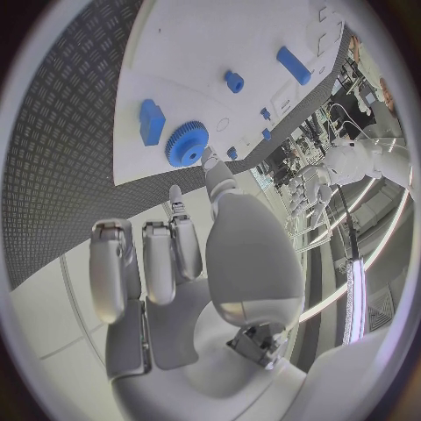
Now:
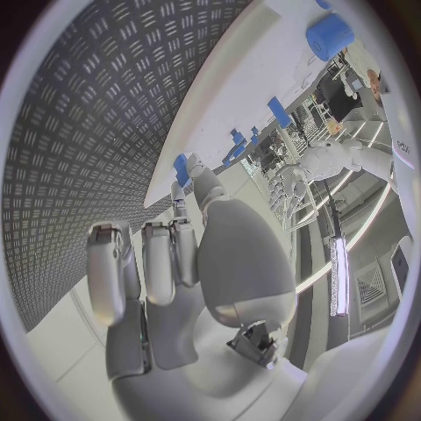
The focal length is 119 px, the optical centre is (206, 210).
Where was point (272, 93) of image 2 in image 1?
[283, 36]
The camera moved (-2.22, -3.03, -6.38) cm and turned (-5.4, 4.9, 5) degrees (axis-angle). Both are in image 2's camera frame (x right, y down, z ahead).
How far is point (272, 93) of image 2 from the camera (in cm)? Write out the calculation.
Match in image 1: (283, 36)
Lens distortion: too large to triangulate
Depth by eye ~ 10.5 cm
